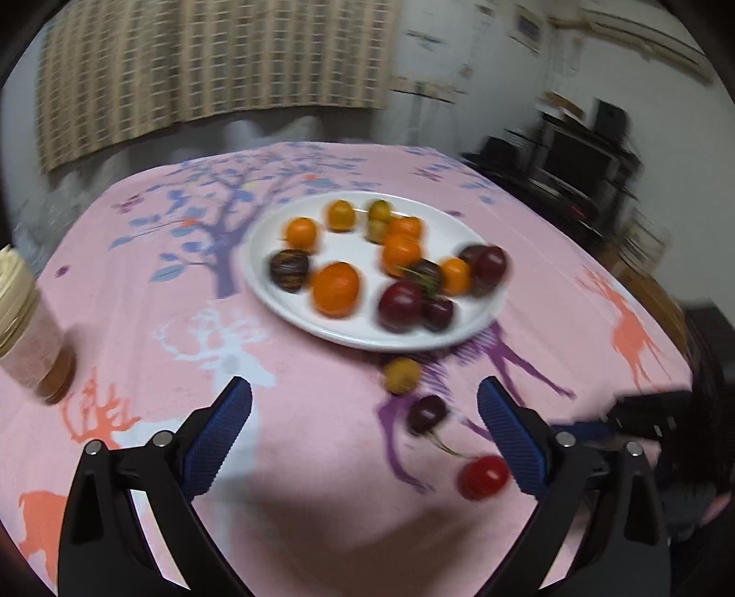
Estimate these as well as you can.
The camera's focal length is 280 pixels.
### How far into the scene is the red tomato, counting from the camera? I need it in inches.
5 inches.

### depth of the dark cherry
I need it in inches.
6 inches.

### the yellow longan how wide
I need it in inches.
1 inch.

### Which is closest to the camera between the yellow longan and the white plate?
The yellow longan.

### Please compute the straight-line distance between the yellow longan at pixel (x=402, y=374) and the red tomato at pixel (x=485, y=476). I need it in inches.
3 inches.

